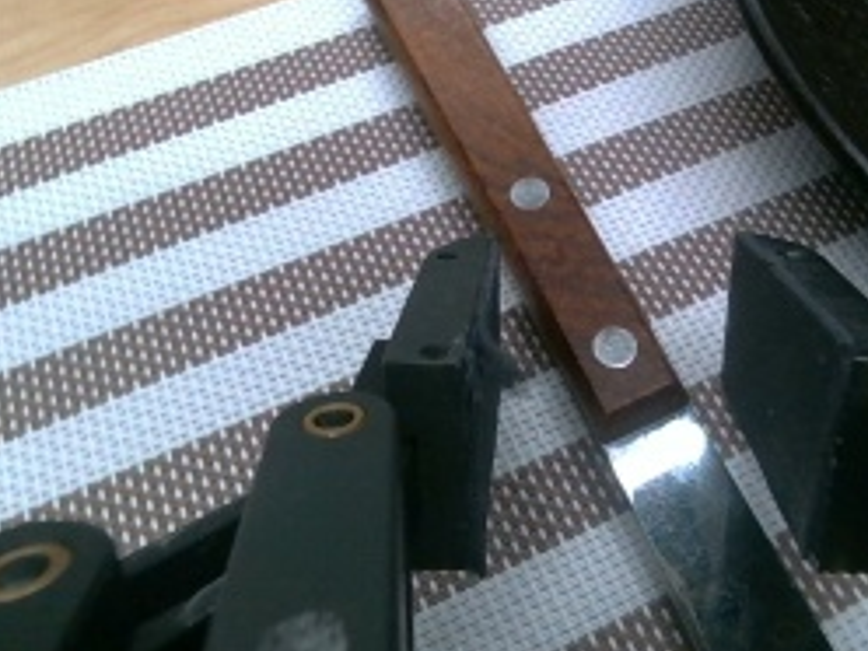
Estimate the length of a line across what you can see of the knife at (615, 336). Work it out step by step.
True span: about 1.3 cm
Edge pixels: (562, 364), (646, 321)
Span in the image = sqrt((646 - 562)^2 + (364 - 321)^2) = 94 px
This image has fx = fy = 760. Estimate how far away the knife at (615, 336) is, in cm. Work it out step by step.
Depth = focal length * true span / span in the image = 760 * 1.3 / 94 = 10.5 cm
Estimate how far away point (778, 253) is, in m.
0.087
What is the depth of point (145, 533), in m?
0.100
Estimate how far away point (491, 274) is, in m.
0.093
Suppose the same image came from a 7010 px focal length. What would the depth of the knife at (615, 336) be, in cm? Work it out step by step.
Depth = focal length * true span / span in the image = 7010 * 1.3 / 94 = 96.9 cm
